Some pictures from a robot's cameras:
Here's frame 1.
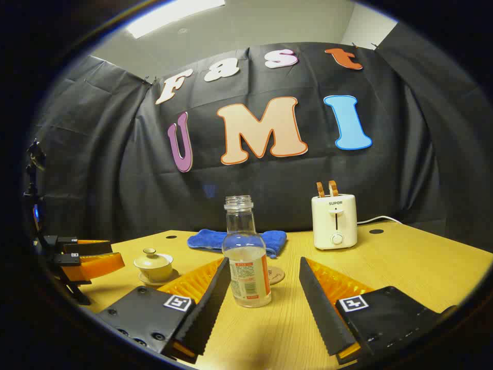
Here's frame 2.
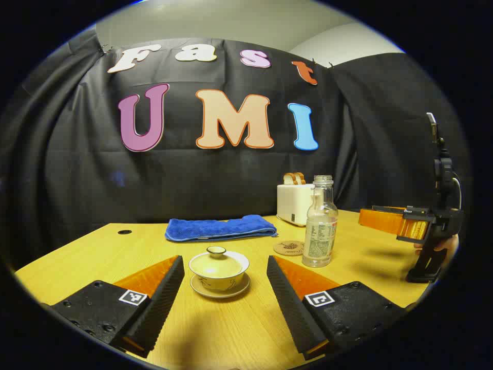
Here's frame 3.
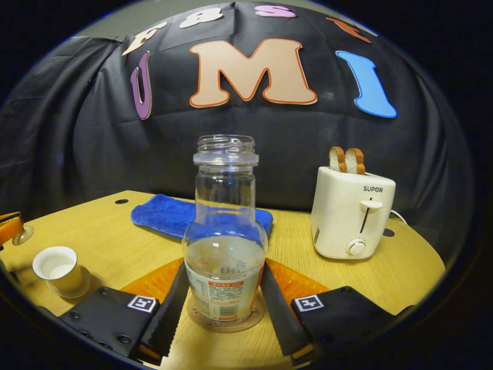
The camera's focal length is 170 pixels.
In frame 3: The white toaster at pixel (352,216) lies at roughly 21 centimetres from the camera.
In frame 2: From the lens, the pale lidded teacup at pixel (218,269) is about 18 centimetres away.
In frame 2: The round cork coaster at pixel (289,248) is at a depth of 35 centimetres.
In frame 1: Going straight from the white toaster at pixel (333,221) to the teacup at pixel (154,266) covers 44 centimetres.
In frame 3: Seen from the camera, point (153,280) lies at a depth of 8 centimetres.
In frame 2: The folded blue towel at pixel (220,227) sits 45 centimetres from the camera.
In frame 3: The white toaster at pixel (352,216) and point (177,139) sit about 55 centimetres from each other.
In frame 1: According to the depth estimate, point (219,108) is 78 centimetres from the camera.
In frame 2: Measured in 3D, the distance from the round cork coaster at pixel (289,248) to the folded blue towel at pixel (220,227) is 20 centimetres.
